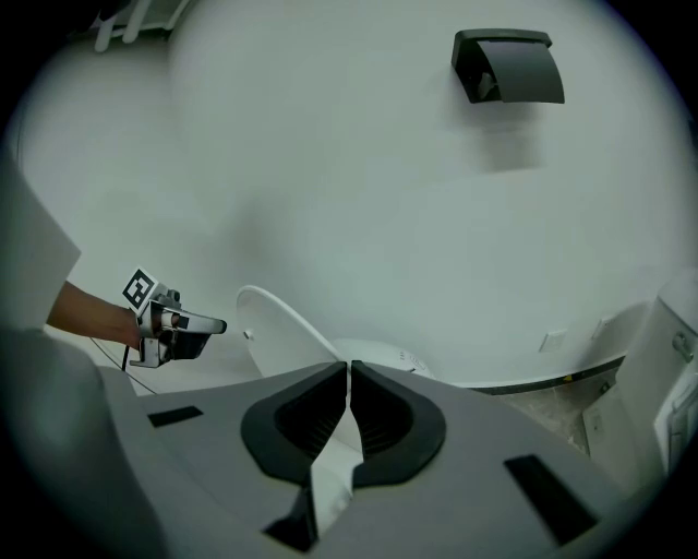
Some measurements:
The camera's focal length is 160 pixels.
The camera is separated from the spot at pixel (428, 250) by 35.4 centimeters.
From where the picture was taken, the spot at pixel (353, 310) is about 55.9 centimeters away.
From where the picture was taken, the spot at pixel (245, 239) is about 59.6 centimeters away.
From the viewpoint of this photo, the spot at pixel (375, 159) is 29.4 centimeters away.
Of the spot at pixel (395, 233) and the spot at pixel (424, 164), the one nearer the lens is the spot at pixel (424, 164).
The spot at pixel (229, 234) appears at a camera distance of 62.7 centimeters.
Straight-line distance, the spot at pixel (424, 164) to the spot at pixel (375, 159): 10.0 centimeters.
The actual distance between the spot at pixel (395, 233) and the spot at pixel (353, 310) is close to 30.3 centimeters.
